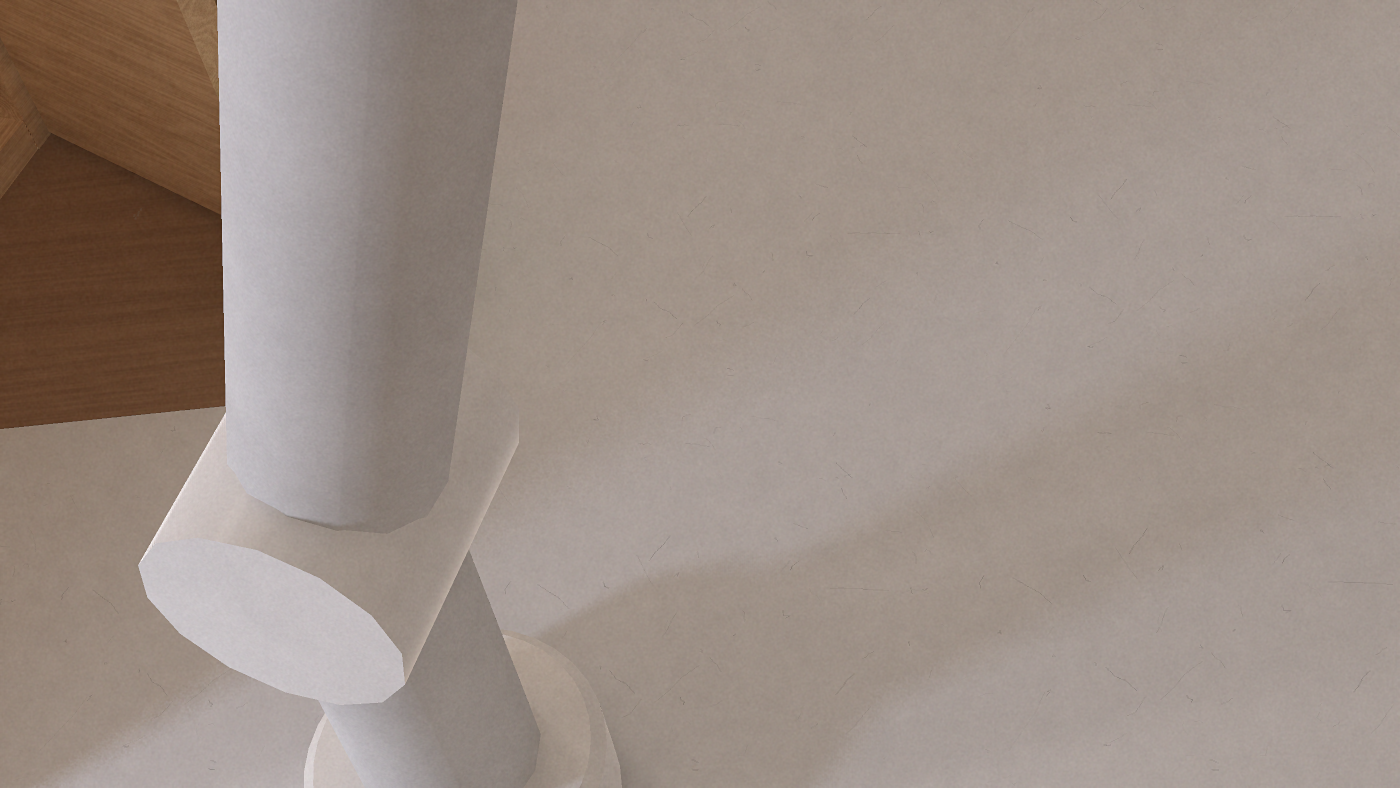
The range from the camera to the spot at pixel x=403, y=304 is 44 cm.
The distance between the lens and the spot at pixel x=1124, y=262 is 77 cm.
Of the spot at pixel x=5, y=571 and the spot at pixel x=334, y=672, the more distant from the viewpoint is the spot at pixel x=5, y=571.
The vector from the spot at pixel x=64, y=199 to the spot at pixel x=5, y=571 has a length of 18 cm.
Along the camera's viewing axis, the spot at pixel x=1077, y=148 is 81 cm out.
